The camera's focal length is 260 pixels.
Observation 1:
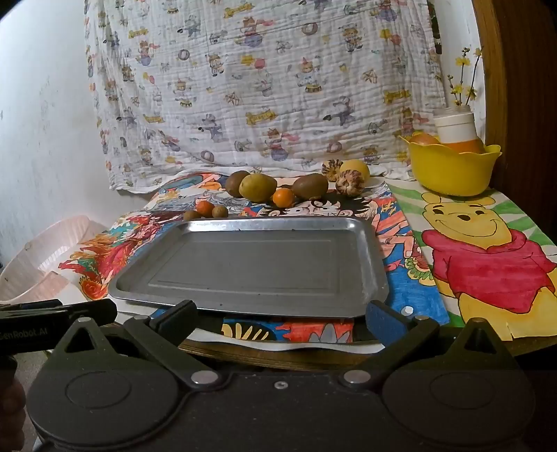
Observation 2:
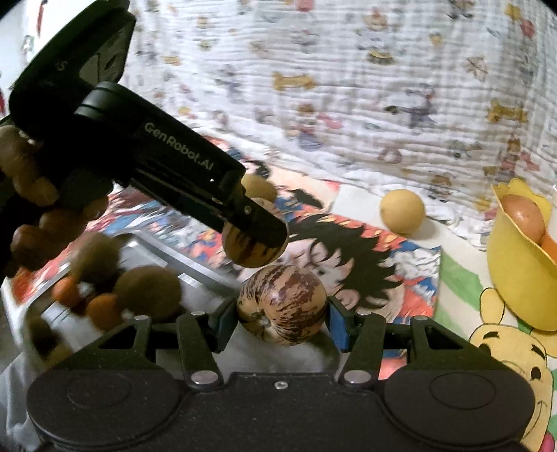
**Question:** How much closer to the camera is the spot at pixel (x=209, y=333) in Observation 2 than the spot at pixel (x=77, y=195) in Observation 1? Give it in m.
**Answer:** 0.743 m

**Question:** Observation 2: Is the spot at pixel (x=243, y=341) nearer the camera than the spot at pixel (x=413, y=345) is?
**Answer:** no

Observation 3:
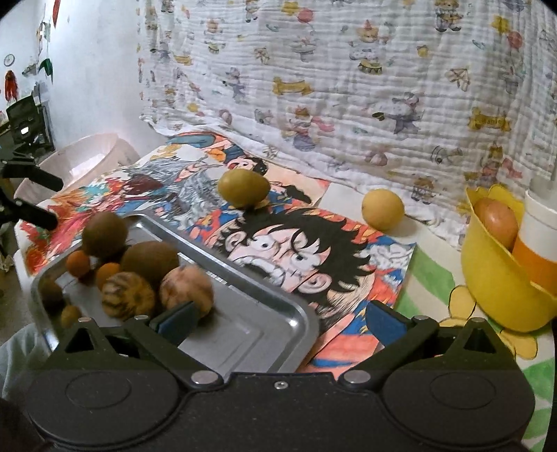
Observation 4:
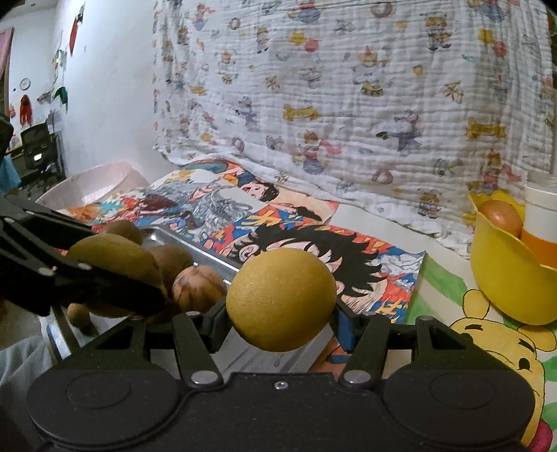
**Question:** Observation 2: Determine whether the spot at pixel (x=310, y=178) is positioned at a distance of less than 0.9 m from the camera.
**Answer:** yes

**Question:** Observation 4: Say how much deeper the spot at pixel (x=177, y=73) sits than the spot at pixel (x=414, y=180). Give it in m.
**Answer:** 0.208 m

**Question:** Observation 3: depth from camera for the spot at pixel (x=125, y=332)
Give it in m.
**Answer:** 0.078 m

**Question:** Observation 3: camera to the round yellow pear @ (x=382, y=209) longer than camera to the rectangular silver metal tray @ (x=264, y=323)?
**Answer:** yes

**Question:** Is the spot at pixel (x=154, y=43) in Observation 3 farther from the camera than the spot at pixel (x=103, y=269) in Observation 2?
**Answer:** yes

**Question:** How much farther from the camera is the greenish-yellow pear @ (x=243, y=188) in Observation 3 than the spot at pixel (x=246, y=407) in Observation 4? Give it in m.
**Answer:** 0.294 m

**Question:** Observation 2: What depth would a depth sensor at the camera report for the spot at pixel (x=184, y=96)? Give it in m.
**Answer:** 0.477 m

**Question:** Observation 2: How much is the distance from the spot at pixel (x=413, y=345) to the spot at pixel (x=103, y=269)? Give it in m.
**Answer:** 0.270 m

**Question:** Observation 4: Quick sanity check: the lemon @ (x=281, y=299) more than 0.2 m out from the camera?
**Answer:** no

